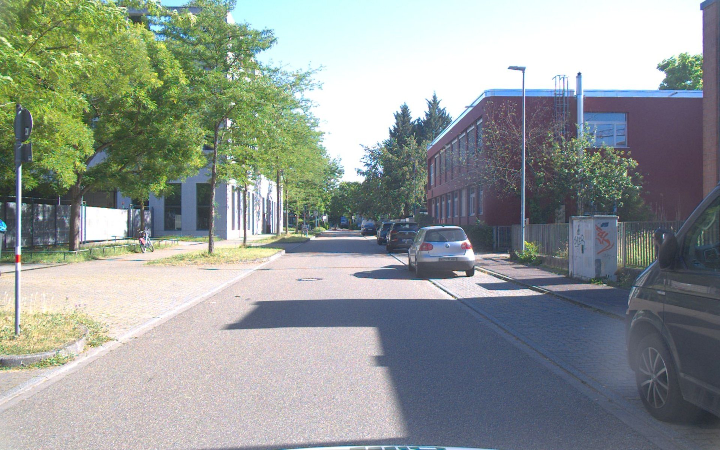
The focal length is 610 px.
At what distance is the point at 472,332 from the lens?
8812 millimetres

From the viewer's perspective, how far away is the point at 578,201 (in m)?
30.0

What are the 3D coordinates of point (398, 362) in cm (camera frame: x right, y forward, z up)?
(37, 687, -152)

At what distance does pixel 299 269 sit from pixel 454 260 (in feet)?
19.1

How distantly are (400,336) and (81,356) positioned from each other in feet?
13.5

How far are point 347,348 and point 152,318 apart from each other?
4.32m

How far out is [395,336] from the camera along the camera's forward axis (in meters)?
8.46

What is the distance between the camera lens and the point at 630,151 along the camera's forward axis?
3529 cm

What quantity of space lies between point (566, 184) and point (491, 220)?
4.93 meters

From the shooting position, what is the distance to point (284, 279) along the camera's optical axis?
1709 centimetres

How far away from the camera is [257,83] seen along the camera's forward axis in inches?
873

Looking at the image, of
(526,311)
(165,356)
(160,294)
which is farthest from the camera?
(160,294)

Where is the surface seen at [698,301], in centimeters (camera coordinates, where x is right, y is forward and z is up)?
(241, 438, -55)

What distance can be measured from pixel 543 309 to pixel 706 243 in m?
6.77

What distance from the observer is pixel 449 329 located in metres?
8.99

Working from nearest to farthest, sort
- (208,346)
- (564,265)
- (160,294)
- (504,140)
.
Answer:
(208,346) < (160,294) < (564,265) < (504,140)

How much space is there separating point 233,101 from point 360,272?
7191mm

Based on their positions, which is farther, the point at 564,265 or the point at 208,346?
the point at 564,265

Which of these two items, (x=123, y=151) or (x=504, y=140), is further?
(x=504, y=140)

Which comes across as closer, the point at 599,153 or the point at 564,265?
the point at 564,265

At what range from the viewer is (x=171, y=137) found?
94.6ft

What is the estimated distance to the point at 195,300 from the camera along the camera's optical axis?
1264 cm

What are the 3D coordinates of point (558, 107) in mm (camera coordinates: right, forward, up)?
(11155, 35154, 6292)
